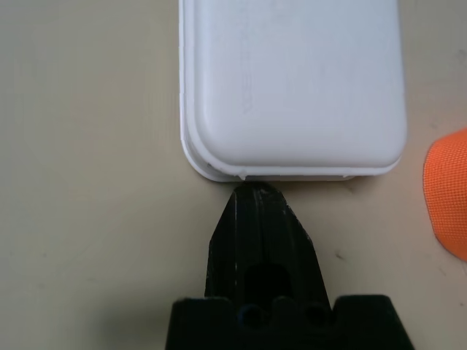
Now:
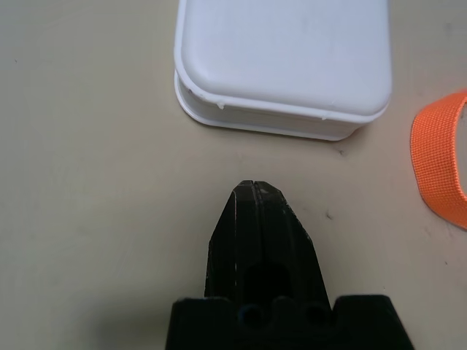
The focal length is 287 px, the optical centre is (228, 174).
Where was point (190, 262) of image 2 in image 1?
hidden
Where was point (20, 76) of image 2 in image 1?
[36, 122]
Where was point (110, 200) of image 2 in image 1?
[124, 245]
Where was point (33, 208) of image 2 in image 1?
[49, 256]
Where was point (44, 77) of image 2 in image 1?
[60, 122]
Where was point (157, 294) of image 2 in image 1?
hidden
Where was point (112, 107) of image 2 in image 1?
[125, 151]
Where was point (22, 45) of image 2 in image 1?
[39, 91]
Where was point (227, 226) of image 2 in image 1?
on the gripper
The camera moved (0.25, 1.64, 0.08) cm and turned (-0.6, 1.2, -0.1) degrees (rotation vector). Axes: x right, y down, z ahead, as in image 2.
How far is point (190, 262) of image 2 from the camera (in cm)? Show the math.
In image 1: hidden, so can't triangulate
Depth by eye ≈ 10.8 cm
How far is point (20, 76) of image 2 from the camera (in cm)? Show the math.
In image 1: (36, 122)
Lens distortion: small
With the camera's turn undone = (36, 122) rotated by (0.6, -1.2, 0.1) degrees = (27, 118)
Shift in y = 118 - 76 = 42 px
Pixels from centre = 118 - 174 = -56 px
Depth = (focal length × move down - pixels from centre × move ahead) / shift = (287 × 1.64 - (-56) × 0.08) / 42 = (470.68 - (-4.48)) / 42 = 475.16 / 42 = 11.3 cm
